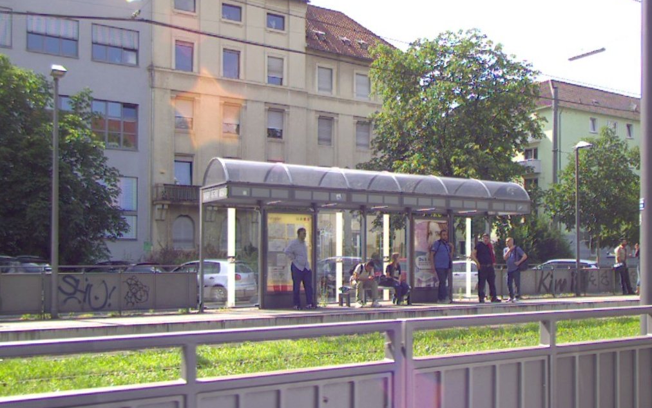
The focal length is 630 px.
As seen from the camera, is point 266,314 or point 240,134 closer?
point 266,314

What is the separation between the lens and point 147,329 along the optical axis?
34.6 feet

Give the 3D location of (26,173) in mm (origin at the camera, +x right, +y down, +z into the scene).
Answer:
(-10091, -954, 21633)

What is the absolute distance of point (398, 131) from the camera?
108ft

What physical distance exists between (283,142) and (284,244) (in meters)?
29.6

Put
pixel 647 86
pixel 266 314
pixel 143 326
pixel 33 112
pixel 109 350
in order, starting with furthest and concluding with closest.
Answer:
pixel 33 112
pixel 266 314
pixel 143 326
pixel 109 350
pixel 647 86

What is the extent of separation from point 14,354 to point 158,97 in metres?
31.8

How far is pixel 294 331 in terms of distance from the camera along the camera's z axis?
11.7 meters

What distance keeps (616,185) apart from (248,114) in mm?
22491

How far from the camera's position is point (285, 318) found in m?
11.8

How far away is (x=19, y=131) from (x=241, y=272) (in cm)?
927

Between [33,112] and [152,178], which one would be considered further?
[152,178]

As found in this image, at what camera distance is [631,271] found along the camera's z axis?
9.98 feet

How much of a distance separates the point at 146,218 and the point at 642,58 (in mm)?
37052

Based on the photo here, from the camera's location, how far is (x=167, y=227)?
38724mm

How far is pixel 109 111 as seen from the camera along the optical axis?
3770 centimetres

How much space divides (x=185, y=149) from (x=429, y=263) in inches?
1047

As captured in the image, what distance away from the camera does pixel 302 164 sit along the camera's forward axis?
43714 millimetres

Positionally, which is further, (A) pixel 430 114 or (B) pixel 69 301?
(A) pixel 430 114

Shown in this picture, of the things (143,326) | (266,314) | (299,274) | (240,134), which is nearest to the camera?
(143,326)

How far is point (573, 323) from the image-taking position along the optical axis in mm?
13039

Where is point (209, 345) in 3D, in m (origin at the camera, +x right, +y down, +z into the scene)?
(-1.75, 2.04, 9.43)

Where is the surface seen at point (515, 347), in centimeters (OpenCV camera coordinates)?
(292, 212, 965)
